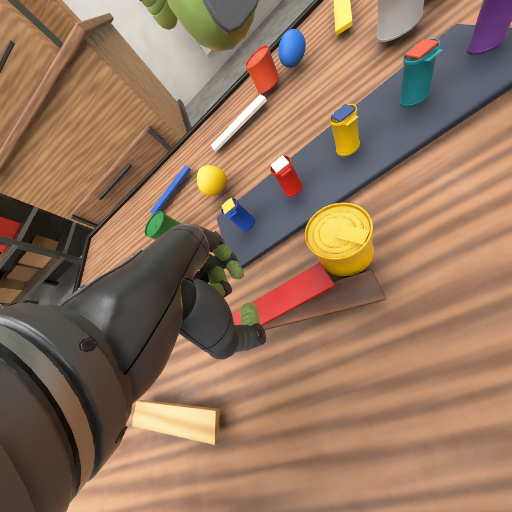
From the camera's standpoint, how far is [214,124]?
1.786 feet

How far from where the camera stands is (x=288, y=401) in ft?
0.65

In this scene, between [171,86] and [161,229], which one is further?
[171,86]

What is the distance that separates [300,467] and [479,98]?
41.6 cm

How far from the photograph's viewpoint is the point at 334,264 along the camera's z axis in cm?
17.6

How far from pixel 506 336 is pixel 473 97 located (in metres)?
0.24

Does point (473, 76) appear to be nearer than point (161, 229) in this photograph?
Yes

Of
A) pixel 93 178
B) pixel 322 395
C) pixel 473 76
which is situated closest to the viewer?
pixel 322 395

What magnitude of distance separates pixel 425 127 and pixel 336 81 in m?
0.22

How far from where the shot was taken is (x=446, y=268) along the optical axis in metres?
0.17

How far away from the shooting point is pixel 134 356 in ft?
0.20

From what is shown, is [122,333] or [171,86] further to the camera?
[171,86]

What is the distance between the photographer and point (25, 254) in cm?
240.6

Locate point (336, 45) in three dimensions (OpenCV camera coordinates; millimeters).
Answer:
(164, -428, 378)

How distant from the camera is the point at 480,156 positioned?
0.619 feet

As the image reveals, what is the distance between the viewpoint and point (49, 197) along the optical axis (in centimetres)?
137.8

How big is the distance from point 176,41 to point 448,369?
4562 millimetres

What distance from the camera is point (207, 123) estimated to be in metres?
0.57

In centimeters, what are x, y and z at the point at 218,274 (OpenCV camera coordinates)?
(-3.5, 1.7, 17.3)

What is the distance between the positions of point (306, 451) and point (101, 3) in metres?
4.62

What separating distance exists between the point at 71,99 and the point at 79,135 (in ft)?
0.62

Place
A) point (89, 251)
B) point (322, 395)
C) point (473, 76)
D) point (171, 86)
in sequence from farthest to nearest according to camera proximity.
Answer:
point (171, 86) > point (89, 251) > point (473, 76) > point (322, 395)

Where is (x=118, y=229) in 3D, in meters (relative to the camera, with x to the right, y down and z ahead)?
(-0.475, -0.092, 0.642)
